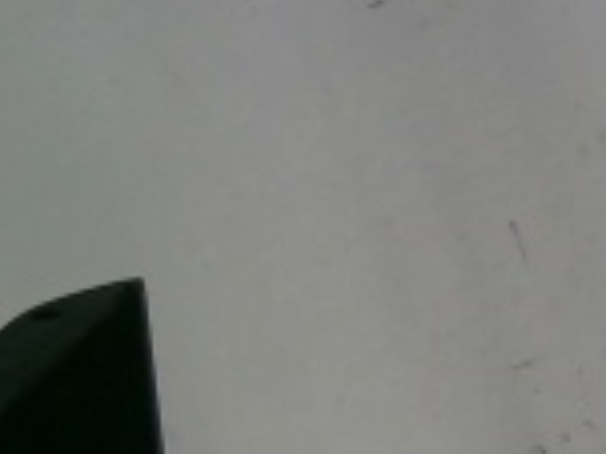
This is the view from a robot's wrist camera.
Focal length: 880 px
From where the picture was taken, point 118,14 is about 29.4 cm away.
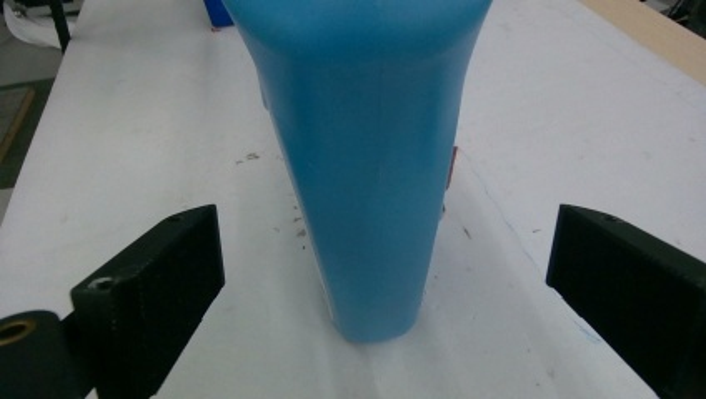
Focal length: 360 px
From where the picture was taken, point 29,40 is about 168.4 cm away.
